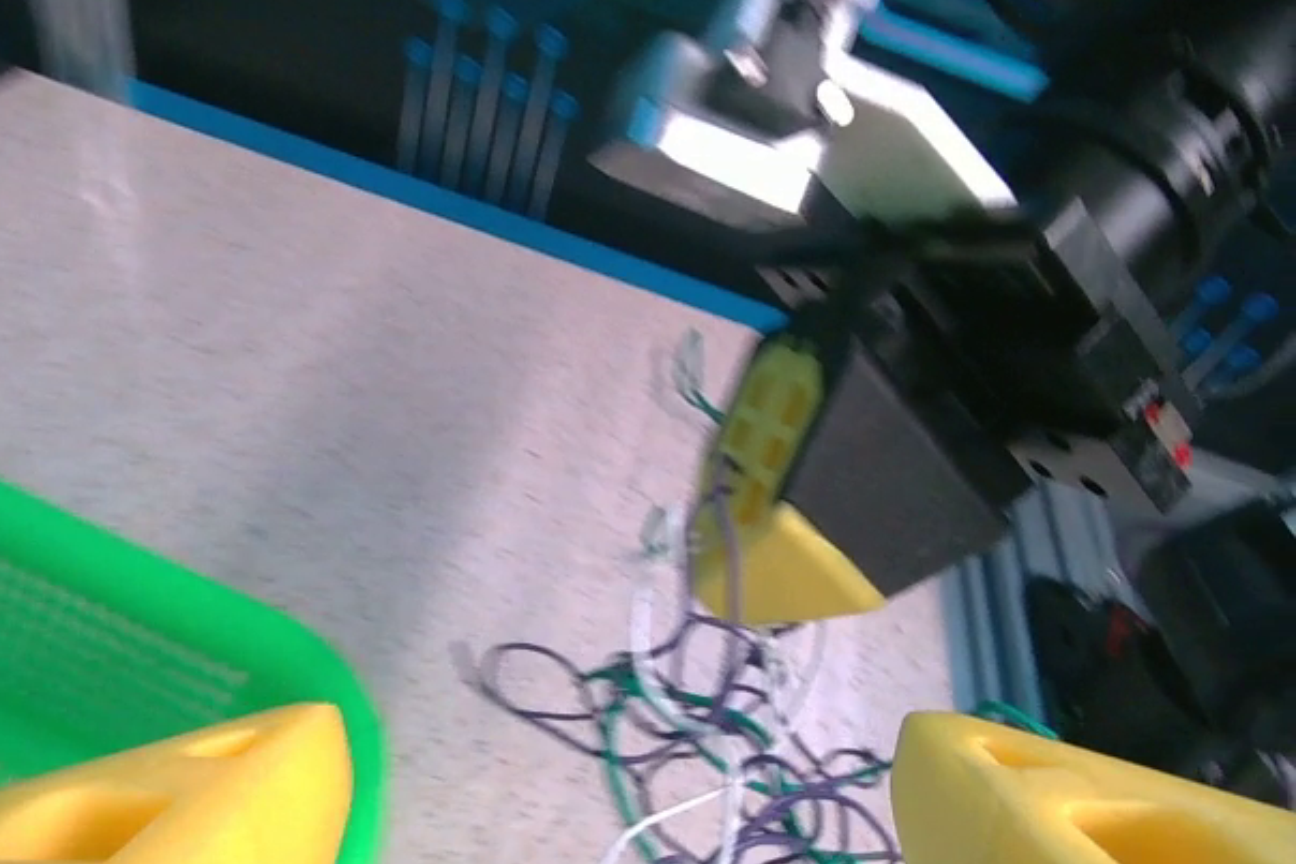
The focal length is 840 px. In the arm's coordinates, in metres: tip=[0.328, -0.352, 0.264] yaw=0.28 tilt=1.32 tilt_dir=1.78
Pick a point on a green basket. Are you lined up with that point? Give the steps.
Green basket: at (74, 650)
Where the gripper would land if it went straight down: below the image
Offset right in the image: about -0.136 m
Offset up in the image: about 0.108 m
Image right, in the arm's axes = (cos(yaw), sin(yaw)) = (cos(0.28), sin(0.28)) = (0.961, 0.276)
Image up, in the arm's axes = (-sin(yaw), cos(yaw)) = (-0.276, 0.961)
Move = offset right * image right + offset up * image up = -0.136 * (0.961, 0.276) + 0.108 * (-0.276, 0.961) = (-0.161, 0.066) m
Goal = tip + move = (0.328, -0.352) + (-0.161, 0.066) = (0.167, -0.286) m
Distance to move = sqrt((-0.161)^2 + 0.066^2) = 0.174 m
Lined up (within 0.02 m)? 0.174 >= 0.02, so no
